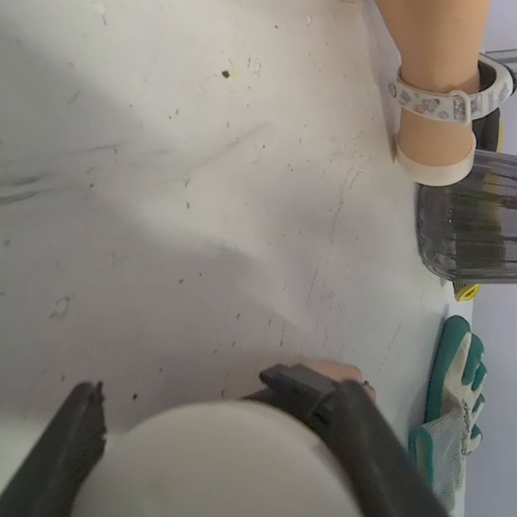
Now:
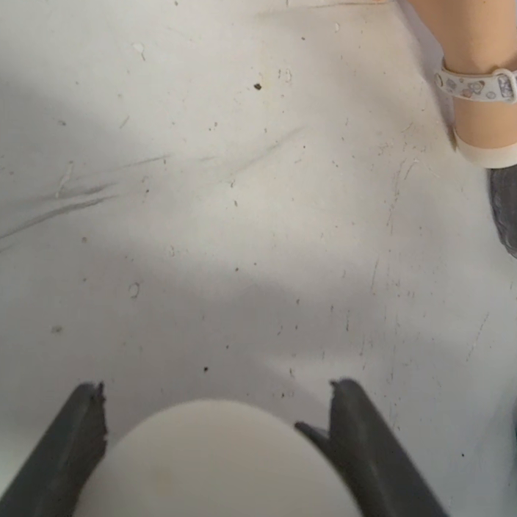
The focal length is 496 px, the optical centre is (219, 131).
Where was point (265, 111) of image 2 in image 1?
[230, 103]
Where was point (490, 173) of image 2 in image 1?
[419, 188]
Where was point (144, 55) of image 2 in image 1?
[106, 18]
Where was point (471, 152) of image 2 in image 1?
[410, 166]
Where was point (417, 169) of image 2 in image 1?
[361, 178]
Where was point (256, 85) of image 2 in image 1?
[224, 72]
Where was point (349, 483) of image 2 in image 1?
on the gripper
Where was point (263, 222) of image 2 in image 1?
[213, 228]
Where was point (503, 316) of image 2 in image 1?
[412, 325]
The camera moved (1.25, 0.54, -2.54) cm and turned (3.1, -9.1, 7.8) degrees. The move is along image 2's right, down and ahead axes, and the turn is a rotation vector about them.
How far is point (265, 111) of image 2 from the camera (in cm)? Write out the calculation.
In image 1: (230, 103)
Lens distortion: small
With the camera's turn undone = (230, 103) rotated by (-3.1, 9.1, -7.8) degrees = (307, 123)
Shift in x = 307 - 265 = 42 px
Pixels from centre = 307 - 219 = 88 px
Depth = (focal length * move right - pixels from centre * move ahead) / shift = (496 * 1.25 - 88 * (-2.54)) / 42 = (620 - (-223.52)) / 42 = 843.52 / 42 = 20.1 cm
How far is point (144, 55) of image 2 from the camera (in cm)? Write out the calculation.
In image 1: (106, 18)
Lens distortion: small, but non-square pixels can throw off triangulation
Estimated depth ~ 16.1 cm
